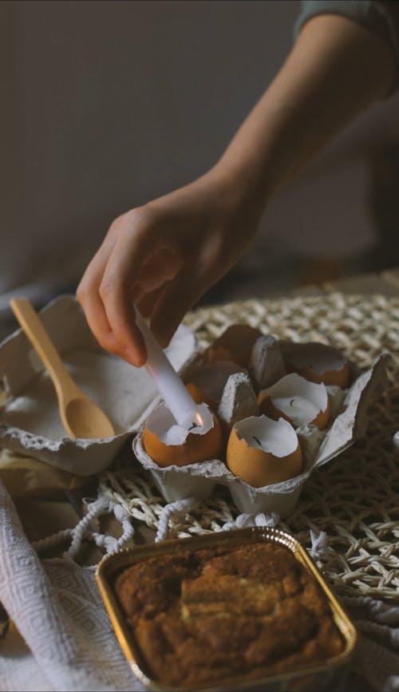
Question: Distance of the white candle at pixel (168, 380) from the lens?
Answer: The camera sees the white candle at pixel (168, 380) at a depth of 67.5cm.

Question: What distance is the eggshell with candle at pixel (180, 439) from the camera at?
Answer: Measured from the camera, the eggshell with candle at pixel (180, 439) is 65.5cm away.

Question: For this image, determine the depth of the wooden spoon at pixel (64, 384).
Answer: From the viewpoint of this photo, the wooden spoon at pixel (64, 384) is 74.7cm away.

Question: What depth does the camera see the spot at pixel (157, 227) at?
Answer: From the viewpoint of this photo, the spot at pixel (157, 227) is 71.0cm away.

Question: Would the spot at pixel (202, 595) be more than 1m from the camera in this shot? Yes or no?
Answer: no

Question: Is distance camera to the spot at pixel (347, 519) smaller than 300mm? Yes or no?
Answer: no

